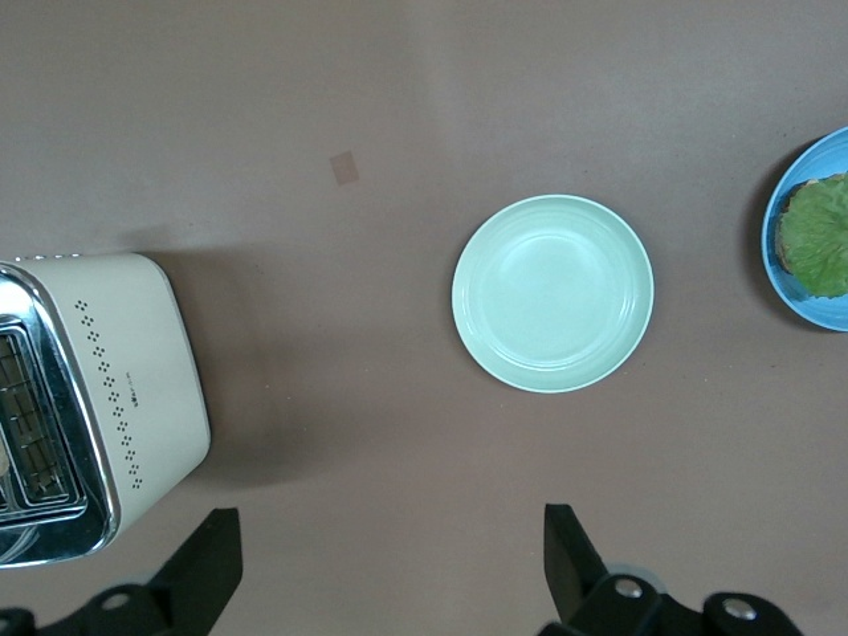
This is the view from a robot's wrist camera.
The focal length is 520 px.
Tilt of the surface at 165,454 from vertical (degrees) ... 0
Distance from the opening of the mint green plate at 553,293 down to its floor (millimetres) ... 13
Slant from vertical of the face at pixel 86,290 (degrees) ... 0
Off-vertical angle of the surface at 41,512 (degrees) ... 88
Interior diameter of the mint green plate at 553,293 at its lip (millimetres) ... 185
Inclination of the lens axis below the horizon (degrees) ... 79
